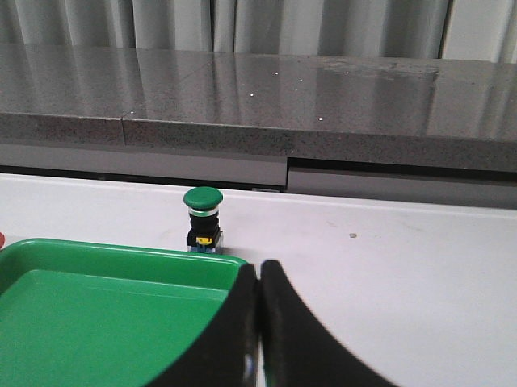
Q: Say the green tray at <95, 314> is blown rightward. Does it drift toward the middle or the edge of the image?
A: the middle
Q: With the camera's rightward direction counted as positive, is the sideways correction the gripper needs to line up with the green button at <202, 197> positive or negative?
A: negative
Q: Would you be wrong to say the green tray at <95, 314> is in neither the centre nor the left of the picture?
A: yes
